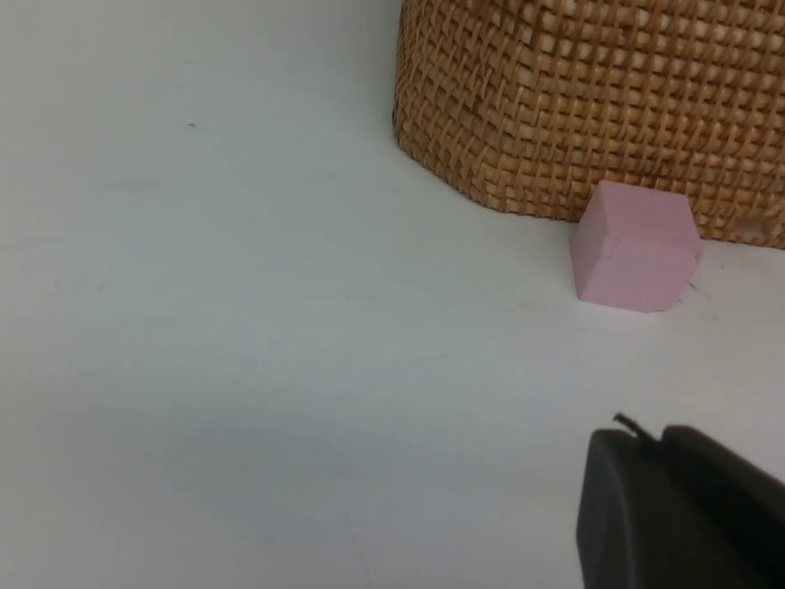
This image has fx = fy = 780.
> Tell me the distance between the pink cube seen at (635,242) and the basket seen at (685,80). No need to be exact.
6 centimetres
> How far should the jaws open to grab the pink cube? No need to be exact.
5 centimetres
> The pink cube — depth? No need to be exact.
28 centimetres
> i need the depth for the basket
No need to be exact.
29 centimetres
